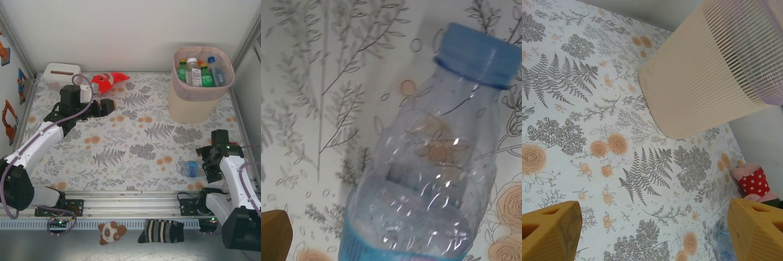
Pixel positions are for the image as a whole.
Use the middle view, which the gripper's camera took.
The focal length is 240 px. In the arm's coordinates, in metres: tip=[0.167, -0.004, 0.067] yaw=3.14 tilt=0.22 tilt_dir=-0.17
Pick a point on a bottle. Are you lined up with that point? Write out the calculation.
Bottle: pixel (423, 172)
Going straight down, the gripper lands at: (426, 177)
Gap right in the picture ≈ -0.002 m
Gap up in the picture ≈ 0.002 m
Picture right, in the arm's axes = (cos(yaw), sin(yaw)) = (cos(3.14), sin(3.14)) = (-1.000, 0.002)
Picture up, in the arm's axes = (-sin(yaw), cos(yaw)) = (-0.002, -1.000)
Move = gap right × picture right + gap up × picture up = -0.002 × (-1.000, 0.002) + 0.002 × (-0.002, -1.000) = (0.002, -0.002) m
Goal = tip + move = (0.167, -0.004) + (0.002, -0.002) = (0.169, -0.006) m
Distance to move = √(0.002² + (-0.002)²) = 0.003 m
Lined up (within 0.02 m)? 0.003 < 0.02, so yes
